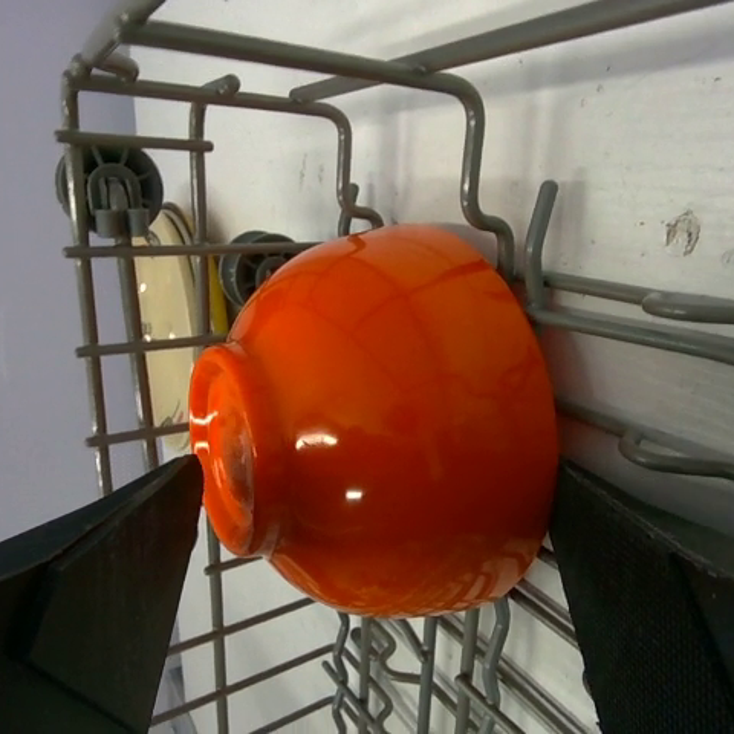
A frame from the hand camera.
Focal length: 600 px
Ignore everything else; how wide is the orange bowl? 8.1 centimeters
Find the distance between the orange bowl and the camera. 11.4 centimeters
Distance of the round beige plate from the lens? 38.9 centimeters
